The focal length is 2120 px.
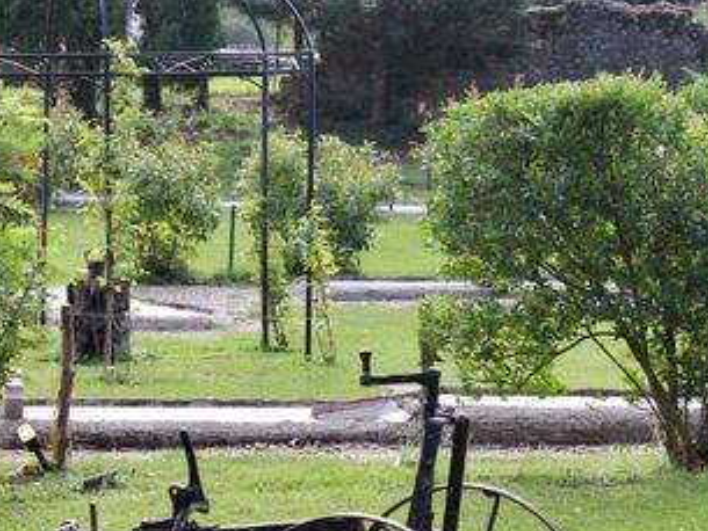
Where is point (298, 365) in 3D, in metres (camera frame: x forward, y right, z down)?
(16.22, -0.42, 0.76)

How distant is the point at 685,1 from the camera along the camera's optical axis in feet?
165

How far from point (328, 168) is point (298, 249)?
5.18m

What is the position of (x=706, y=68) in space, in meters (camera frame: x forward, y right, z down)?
(38.11, 6.37, -3.56)

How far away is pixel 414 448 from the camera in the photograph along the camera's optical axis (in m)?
12.1

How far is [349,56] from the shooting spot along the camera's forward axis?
133 feet

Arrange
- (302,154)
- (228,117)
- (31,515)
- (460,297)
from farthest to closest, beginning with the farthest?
(228,117) > (302,154) > (460,297) > (31,515)

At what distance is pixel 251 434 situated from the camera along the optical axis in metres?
12.9

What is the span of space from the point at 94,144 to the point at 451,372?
3046mm

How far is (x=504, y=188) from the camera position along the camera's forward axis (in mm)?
11062

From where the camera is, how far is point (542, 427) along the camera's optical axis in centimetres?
1305

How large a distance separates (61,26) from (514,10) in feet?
28.9

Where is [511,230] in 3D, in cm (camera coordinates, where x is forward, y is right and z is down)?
(1104, 82, -18)

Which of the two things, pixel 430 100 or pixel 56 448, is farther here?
pixel 430 100

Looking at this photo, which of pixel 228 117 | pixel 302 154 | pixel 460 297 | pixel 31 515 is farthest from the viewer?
pixel 228 117

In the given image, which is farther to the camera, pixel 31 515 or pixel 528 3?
pixel 528 3

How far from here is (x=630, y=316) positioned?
10.8m

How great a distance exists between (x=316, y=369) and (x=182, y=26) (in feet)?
72.7

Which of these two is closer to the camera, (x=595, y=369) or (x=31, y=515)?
(x=31, y=515)

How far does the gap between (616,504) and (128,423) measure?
13.1ft

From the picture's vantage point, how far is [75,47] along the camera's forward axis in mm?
36360

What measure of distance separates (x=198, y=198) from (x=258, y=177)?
25.6 inches

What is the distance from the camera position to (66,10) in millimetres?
36018
